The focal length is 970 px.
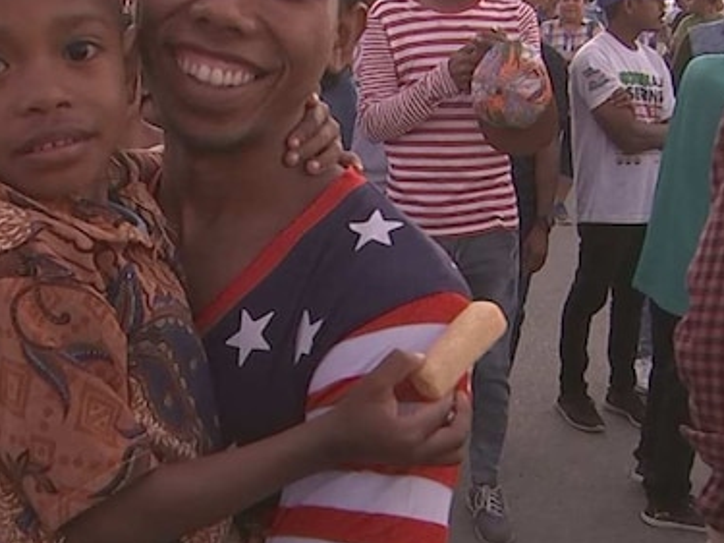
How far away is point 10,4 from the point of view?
3.59 ft

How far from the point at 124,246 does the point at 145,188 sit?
23 centimetres

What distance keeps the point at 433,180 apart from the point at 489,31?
0.59m

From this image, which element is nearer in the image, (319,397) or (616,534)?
(319,397)

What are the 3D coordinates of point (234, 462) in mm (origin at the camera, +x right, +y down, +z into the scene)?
(-129, 191, 965)

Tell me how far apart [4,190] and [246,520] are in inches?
18.6

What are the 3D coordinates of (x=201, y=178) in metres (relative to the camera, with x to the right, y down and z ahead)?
(-0.21, -0.12, 1.26)

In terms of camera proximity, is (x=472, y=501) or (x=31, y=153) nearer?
(x=31, y=153)

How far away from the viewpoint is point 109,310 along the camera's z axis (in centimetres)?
97

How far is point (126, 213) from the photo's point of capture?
113cm

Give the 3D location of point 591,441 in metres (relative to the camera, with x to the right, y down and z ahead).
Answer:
(1.08, 0.81, 4.91)

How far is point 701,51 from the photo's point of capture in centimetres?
635

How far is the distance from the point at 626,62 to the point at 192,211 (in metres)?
3.95

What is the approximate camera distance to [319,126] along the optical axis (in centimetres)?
127

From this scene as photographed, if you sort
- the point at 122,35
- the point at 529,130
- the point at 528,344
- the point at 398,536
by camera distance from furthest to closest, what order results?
1. the point at 528,344
2. the point at 529,130
3. the point at 122,35
4. the point at 398,536

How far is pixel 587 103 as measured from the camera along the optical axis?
15.7ft

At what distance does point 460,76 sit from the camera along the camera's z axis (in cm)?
353

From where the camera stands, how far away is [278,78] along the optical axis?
120cm

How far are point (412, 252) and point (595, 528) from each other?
10.9ft

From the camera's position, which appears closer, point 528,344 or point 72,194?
point 72,194

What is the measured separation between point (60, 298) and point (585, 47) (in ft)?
14.2

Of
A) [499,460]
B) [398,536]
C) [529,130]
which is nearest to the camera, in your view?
[398,536]

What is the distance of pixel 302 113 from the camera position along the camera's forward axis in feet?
4.17
